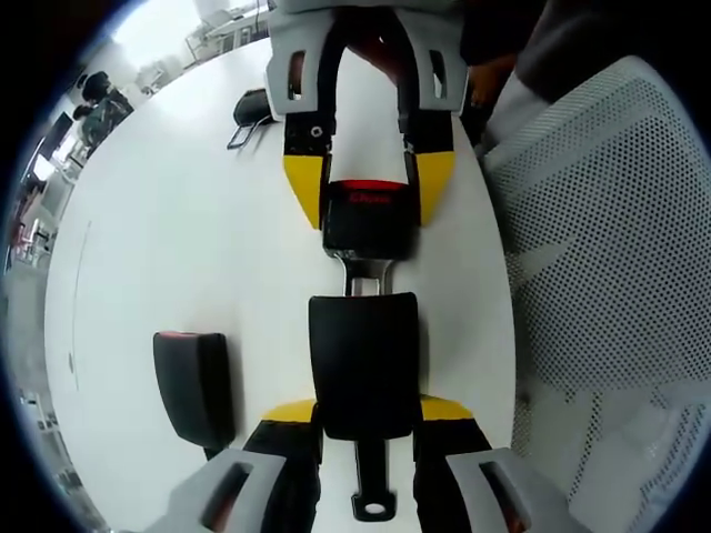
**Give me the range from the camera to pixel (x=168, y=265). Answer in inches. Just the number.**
6

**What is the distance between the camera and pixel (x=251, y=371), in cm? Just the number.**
13

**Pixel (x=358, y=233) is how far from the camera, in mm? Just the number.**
121

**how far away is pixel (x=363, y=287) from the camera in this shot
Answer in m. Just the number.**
0.14

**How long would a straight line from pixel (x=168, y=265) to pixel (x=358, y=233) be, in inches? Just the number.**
6

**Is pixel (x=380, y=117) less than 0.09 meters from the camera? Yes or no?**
no

